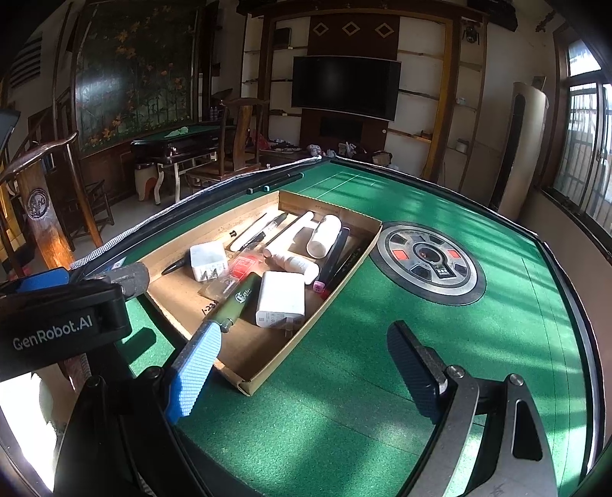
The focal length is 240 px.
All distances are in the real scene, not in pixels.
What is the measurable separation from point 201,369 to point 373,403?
0.158m

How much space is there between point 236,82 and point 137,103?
1.467 metres

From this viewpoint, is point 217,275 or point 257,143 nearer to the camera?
point 217,275

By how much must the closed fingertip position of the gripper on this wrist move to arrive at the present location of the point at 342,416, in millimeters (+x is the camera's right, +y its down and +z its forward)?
(30, 96, 32)

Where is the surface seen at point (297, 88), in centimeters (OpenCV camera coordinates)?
(-8.0, -201.3, 227.8)

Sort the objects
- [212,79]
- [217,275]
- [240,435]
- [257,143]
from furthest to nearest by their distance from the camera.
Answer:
[212,79]
[257,143]
[217,275]
[240,435]

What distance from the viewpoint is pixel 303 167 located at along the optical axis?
27.09 inches

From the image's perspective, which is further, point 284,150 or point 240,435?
point 284,150

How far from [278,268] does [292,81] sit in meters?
2.894

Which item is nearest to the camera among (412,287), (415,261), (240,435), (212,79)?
(240,435)

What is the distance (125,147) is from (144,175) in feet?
1.880

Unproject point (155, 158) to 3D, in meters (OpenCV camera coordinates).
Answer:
(-1.196, -0.798, 1.500)

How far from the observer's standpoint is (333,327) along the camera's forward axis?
23.9 centimetres

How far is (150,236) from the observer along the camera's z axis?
0.333 m

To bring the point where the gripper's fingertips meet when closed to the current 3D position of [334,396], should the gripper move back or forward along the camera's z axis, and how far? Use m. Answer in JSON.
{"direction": "forward", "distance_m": 0.047}

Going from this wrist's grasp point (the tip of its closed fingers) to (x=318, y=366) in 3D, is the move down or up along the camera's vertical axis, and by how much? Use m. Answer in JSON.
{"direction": "down", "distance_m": 0.064}

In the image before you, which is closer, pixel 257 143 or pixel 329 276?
pixel 329 276

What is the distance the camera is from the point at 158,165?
1.885 m

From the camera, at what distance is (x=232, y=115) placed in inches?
117.27

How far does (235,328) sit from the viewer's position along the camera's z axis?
22.1 cm

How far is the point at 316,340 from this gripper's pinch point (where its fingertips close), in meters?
0.106

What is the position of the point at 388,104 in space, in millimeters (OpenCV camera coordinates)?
(852, -1551, 1910)

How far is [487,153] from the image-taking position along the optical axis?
1.545 metres

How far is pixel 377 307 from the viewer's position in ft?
0.871

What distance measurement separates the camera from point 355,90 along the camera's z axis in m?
1.980

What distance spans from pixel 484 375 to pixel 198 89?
155.70 inches

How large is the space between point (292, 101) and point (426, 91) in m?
1.579
